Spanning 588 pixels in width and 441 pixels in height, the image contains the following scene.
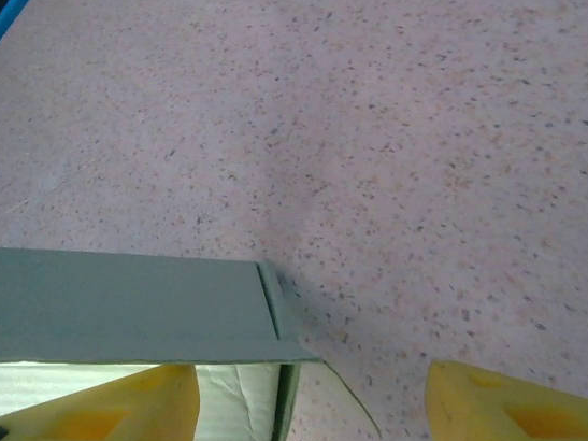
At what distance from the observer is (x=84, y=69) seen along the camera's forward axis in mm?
405

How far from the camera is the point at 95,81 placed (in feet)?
1.27

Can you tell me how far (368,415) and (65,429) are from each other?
0.14 meters

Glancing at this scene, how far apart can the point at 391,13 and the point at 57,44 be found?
1.227 feet

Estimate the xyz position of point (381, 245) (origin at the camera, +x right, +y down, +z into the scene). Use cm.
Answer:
(4.3, 1.2, 20.6)

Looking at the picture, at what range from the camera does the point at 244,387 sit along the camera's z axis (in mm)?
120

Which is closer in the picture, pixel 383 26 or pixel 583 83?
pixel 583 83

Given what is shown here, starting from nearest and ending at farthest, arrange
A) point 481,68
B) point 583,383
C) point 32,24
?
point 583,383 < point 481,68 < point 32,24

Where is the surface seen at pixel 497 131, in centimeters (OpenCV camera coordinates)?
(9.6, -4.2, 19.5)

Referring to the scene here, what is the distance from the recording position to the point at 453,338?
0.583 ft

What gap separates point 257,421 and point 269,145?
17.4 centimetres

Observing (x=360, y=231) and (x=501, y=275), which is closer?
(x=501, y=275)

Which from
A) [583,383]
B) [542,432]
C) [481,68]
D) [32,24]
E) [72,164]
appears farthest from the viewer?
[32,24]

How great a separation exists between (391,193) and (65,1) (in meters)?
0.46

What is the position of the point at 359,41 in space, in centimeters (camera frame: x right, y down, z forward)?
(3.9, -10.7, 25.2)

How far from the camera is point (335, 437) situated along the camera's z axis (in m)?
0.19

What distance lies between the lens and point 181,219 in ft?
0.92

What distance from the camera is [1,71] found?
49.9 centimetres

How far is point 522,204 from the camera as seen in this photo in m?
0.18

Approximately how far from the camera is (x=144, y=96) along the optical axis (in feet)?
1.13

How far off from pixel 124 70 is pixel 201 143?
13.8cm

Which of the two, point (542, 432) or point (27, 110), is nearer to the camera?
point (542, 432)

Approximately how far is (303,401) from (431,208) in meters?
0.11
